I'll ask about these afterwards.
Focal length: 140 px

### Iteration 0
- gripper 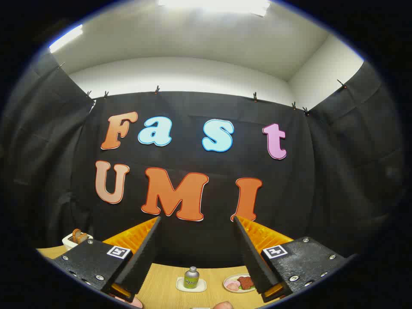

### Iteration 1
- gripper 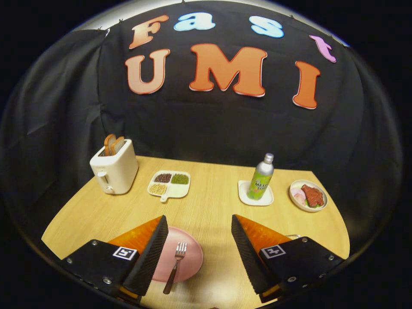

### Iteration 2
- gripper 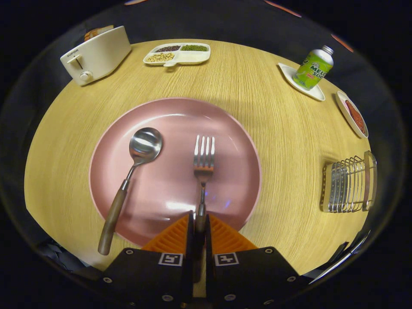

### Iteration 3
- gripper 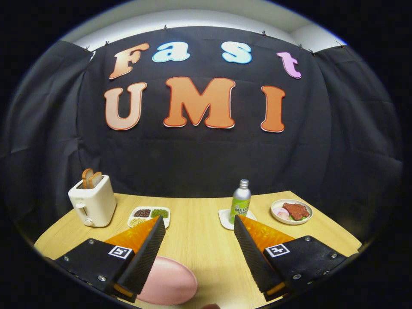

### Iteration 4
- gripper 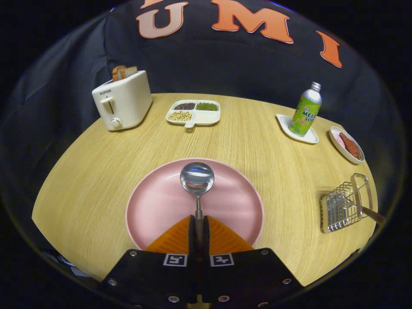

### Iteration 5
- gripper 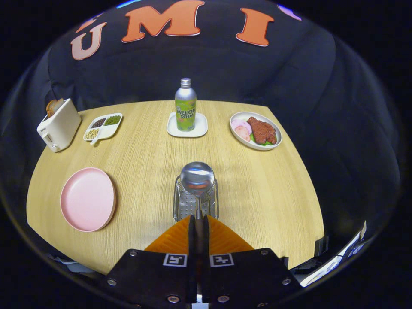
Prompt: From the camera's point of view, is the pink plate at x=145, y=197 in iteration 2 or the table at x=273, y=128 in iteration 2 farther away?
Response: table

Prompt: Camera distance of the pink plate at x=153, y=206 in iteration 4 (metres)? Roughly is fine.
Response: 0.20

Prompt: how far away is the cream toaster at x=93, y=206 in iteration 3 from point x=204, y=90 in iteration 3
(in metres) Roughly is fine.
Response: 0.75

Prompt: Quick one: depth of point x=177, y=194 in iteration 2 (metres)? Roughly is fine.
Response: 0.16

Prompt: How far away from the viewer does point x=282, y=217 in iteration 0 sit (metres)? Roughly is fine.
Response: 0.70

